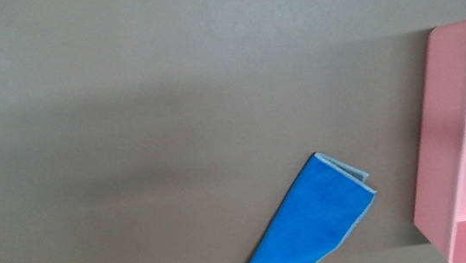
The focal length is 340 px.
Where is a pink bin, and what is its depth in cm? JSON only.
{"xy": [449, 216], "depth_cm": 43.8}
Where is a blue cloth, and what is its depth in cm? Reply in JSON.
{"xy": [327, 199], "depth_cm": 51.8}
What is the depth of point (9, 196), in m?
0.52
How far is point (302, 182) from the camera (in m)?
0.51
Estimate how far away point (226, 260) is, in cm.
56.6
